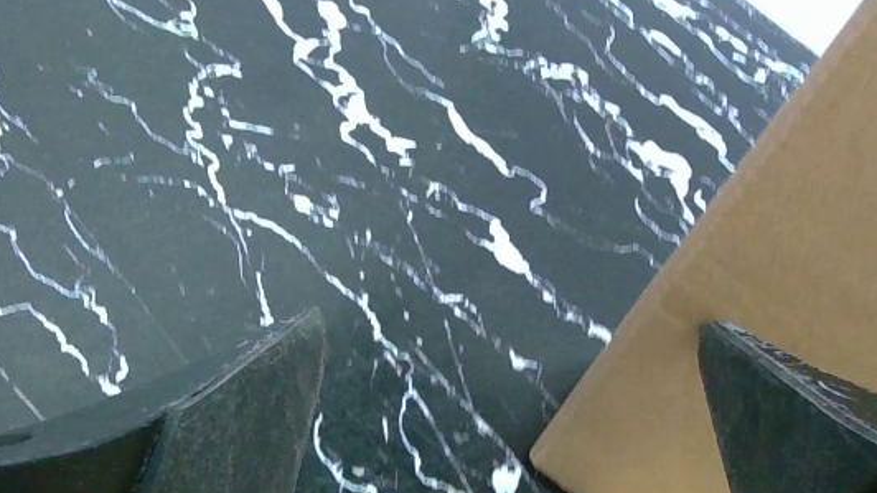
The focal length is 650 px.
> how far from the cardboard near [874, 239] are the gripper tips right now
around 80 millimetres
